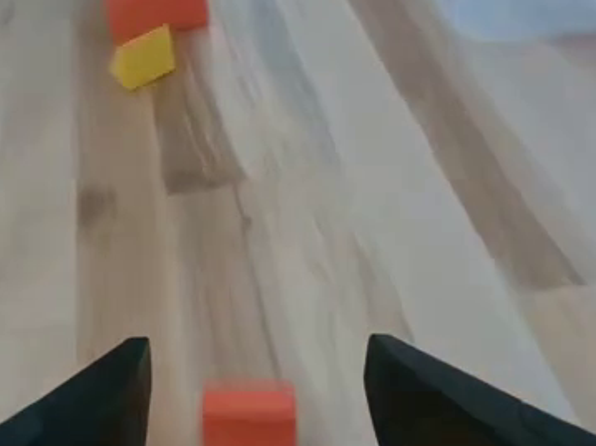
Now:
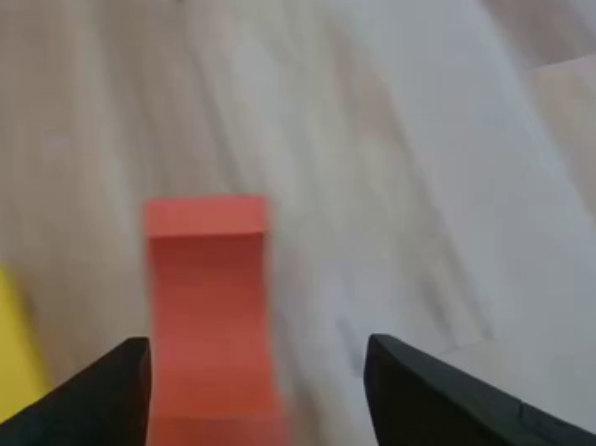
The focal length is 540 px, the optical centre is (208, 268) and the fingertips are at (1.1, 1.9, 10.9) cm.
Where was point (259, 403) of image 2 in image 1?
out of view
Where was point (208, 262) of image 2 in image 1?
[247, 436]
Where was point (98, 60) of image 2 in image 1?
[179, 271]
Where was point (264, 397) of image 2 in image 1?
out of view
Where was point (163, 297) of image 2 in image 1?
out of view
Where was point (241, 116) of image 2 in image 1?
[284, 318]
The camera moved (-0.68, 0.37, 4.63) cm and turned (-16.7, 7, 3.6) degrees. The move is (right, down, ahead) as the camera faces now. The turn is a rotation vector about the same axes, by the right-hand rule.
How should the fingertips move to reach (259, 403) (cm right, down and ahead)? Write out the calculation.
In image 1: out of view, so can't triangulate
Depth by eye ≈ 13.1 cm
Right of the camera = (x - centre x) · depth / focal length = (259 - 208) · 13.1 / 540 = 1.2 cm
Down from the camera = (y - centre y) · depth / focal length = (403 - 268) · 13.1 / 540 = 3.3 cm
Offset = (right, down, depth) - fingertips = (1.2, 3.3, 13.1) - (1.1, 1.9, 10.9) = (0.1, 1.4, 2.2) cm
Would the fingertips close on that exact spot? no
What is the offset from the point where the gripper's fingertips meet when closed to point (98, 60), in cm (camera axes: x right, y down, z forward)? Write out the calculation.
In image 1: (179, 271)
Lens distortion: small
Without the rotation = (179, 271) rotated by (16.7, -7, -3.6) degrees = (104, 112)
Disparity in y = 112 - 60 = 52 px
Pixels from centre = 112 - 268 = -156 px
Depth = (focal length · move down - pixels from centre · move ahead) / disparity = (540 · 0.37 - (-156) · 4.63) / 52 = (199.8 - (-722.28)) / 52 = 922.08 / 52 = 17.7 cm
Right of the camera = (x - centre x) · depth / focal length = (98 - 208) · 17.7 / 540 = -3.6 cm
Down from the camera = (y - centre y) · depth / focal length = (60 - 268) · 17.7 / 540 = -6.8 cm
Offset = (right, down, depth) - fingertips = (-3.6, -6.8, 17.7) - (1.1, 1.9, 10.9) = (-4.7, -8.7, 6.8) cm
Would the fingertips close on that exact spot? no
